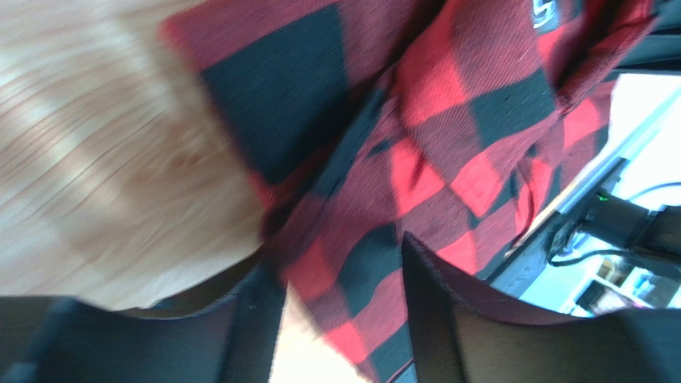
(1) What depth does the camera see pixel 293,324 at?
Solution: 18.4 cm from the camera.
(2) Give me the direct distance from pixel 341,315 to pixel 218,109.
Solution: They're about 9.7 cm apart.
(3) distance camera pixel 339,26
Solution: I'd say 10.5 cm.
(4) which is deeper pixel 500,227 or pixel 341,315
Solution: Pixel 500,227 is the farther one.
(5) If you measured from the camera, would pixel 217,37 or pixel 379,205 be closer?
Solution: Pixel 217,37 is closer.
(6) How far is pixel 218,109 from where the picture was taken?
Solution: Looks like 10.5 cm.
